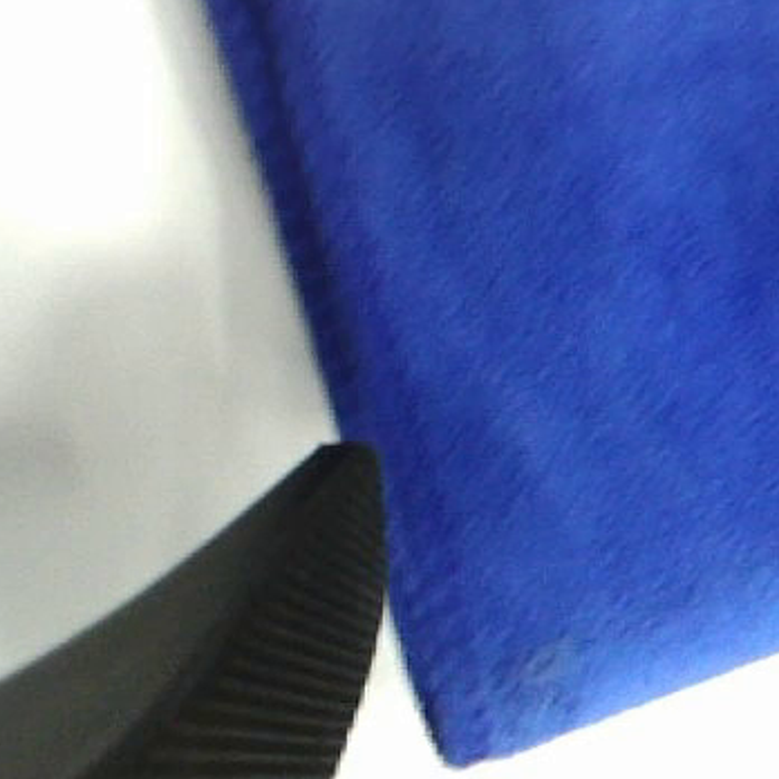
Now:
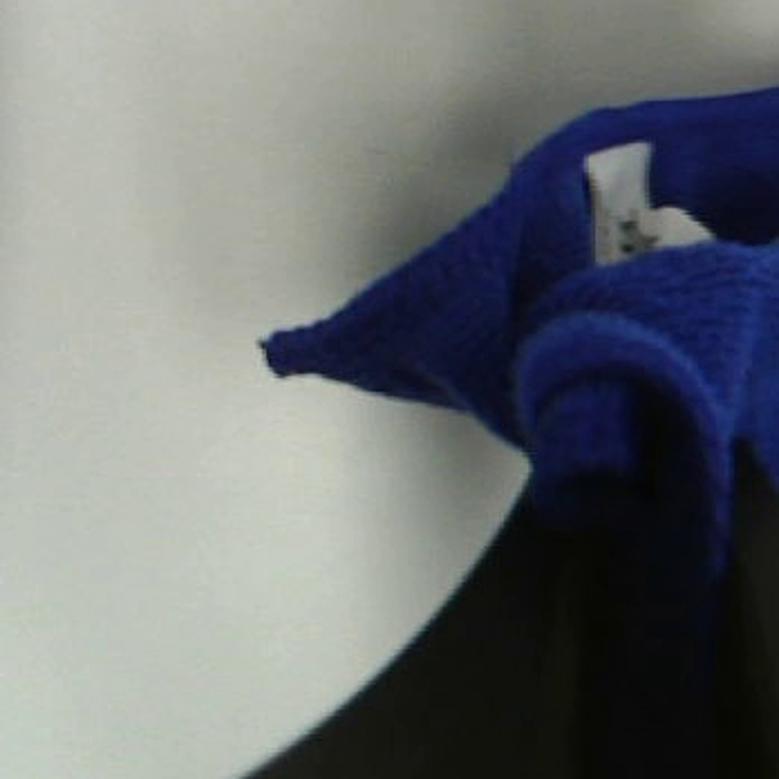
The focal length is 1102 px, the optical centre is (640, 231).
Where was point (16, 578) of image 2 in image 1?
out of view
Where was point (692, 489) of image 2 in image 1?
on the gripper
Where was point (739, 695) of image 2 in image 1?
on the gripper
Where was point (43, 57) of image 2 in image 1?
out of view
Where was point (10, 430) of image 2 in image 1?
out of view
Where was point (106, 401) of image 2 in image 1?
out of view
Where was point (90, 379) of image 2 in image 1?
out of view
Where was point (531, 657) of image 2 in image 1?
on the gripper
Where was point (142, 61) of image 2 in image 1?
out of view
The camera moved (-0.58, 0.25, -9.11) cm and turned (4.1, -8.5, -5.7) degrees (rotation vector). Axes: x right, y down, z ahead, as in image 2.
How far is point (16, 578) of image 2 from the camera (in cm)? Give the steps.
In image 1: out of view, so can't triangulate
Estimated depth ≈ 22.8 cm
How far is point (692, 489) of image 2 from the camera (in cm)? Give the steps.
In image 1: it moves with the camera, so can't triangulate
Estimated depth ≈ 10.2 cm
